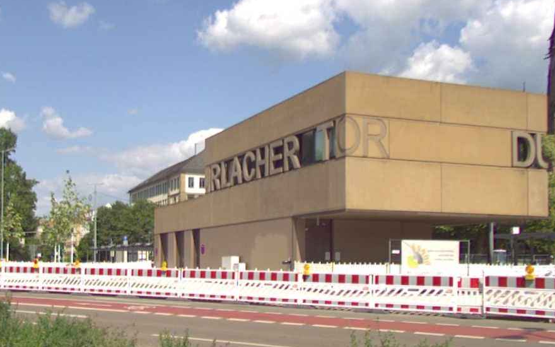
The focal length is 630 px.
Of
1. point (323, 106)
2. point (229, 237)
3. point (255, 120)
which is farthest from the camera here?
point (229, 237)

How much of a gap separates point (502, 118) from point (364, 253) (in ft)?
22.9

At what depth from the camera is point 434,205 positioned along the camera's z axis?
943 inches

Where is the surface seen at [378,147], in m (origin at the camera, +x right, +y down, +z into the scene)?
(3.42, -0.82, 23.15)

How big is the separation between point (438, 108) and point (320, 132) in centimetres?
419

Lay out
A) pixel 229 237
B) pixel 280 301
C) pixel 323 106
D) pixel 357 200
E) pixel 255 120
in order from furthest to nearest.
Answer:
pixel 229 237 → pixel 255 120 → pixel 323 106 → pixel 357 200 → pixel 280 301

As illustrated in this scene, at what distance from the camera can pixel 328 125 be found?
23496mm

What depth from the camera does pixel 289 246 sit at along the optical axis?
25306 mm

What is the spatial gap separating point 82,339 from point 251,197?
2098 cm

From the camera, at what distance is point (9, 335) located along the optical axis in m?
8.00

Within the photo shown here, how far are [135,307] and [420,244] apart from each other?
1179cm

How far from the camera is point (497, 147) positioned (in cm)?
2568

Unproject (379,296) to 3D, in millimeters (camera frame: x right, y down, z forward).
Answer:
(3624, 4312, 23406)

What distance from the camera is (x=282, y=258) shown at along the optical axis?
84.7 ft

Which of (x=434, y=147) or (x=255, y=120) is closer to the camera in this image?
(x=434, y=147)

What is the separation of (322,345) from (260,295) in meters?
12.2

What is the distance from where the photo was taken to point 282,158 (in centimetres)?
2666

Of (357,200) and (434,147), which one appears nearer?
(357,200)

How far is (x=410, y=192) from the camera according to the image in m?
23.6

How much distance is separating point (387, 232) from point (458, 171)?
4.08m

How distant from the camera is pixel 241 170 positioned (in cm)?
3045

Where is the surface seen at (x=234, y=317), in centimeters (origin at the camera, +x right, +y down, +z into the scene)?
(-101, 337, 1500)

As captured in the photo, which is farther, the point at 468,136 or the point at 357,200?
the point at 468,136
